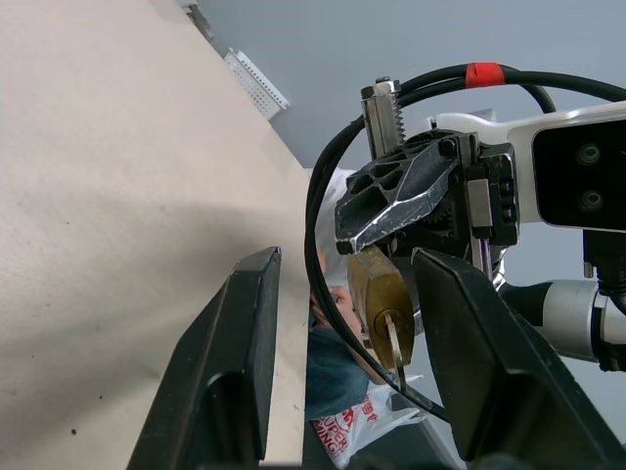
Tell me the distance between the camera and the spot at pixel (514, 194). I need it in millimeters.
Roughly 143 millimetres.
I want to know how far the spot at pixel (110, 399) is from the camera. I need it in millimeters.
Roughly 152 millimetres.
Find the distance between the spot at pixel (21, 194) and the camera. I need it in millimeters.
Roughly 168 millimetres.
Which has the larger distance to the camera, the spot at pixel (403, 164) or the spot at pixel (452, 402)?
The spot at pixel (403, 164).
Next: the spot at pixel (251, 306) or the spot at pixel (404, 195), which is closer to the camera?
The spot at pixel (251, 306).
